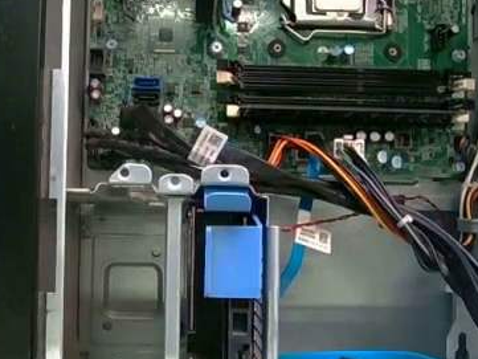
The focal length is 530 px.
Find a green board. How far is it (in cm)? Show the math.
Pixel: (144, 31)
Edges: (90, 20), (466, 20)
Span in the image = 466 - 90 = 376 px
True span ≈ 24.3 cm
Distance = focal length * true span / span in the image = 530 * 24.3 / 376 = 34.3 cm
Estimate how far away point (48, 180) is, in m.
0.179
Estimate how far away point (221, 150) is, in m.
0.262
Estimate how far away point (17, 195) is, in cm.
17.2
